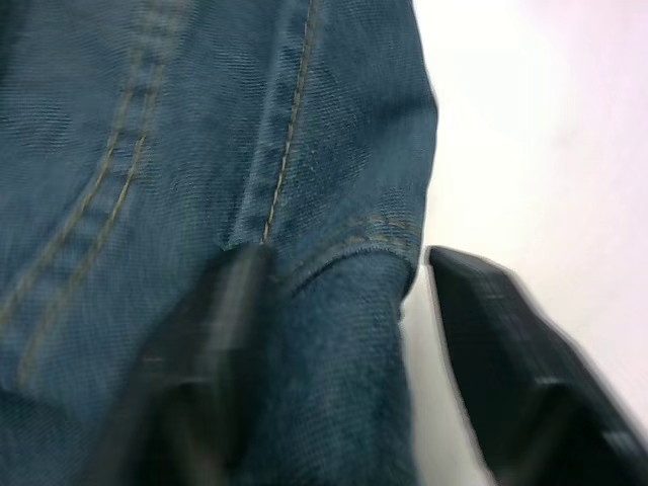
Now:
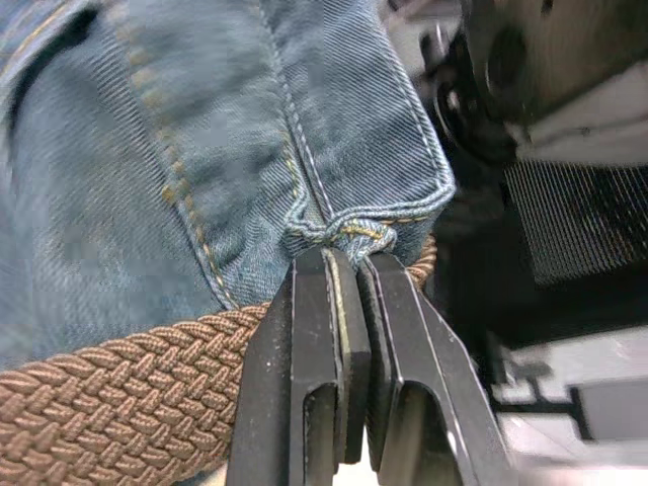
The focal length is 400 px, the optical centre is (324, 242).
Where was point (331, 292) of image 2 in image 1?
moved
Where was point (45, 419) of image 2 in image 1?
out of view
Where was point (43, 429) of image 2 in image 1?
out of view
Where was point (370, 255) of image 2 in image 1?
moved
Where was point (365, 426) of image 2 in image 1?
on the gripper
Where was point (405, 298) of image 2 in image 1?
on the gripper
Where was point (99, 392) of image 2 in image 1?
out of view
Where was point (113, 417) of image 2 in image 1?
out of view
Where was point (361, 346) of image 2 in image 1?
moved
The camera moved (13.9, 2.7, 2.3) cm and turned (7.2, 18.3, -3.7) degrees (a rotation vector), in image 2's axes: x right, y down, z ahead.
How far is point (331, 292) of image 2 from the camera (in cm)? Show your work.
Match in image 1: it moved, so can't triangulate
Depth ≈ 7.2 cm
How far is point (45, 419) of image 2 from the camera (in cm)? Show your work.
Match in image 1: out of view, so can't triangulate
Depth ≈ 7.1 cm
